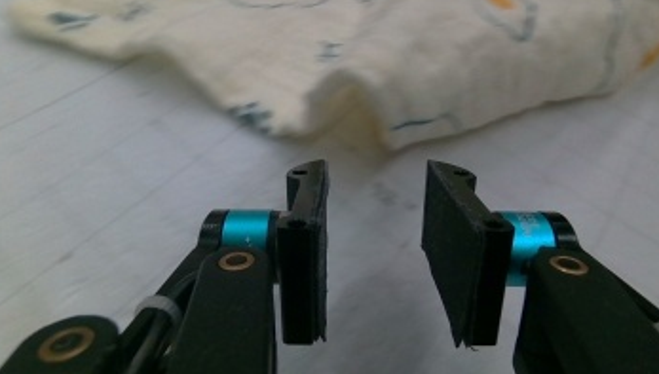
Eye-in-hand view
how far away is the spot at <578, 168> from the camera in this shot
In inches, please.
Around 6.0 inches
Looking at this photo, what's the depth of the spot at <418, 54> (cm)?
Around 14.0 centimeters
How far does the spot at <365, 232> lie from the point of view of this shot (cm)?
Around 13.1 centimeters
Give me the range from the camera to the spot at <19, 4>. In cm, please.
Around 17.8 centimeters
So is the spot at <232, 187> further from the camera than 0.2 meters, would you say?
No
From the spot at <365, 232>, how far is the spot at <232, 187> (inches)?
Around 1.8 inches
